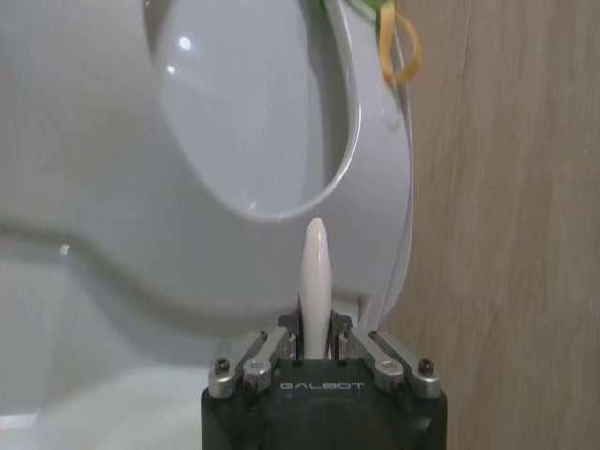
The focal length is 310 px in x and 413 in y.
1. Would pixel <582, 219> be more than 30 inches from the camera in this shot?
no
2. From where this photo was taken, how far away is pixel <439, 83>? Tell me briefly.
It's roughly 26.2 inches from the lens.
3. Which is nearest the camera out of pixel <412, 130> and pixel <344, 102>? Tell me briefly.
It looks like pixel <344, 102> is nearer.
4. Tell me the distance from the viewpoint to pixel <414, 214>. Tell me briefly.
26.0 inches or so.
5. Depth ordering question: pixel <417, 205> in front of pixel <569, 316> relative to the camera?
no
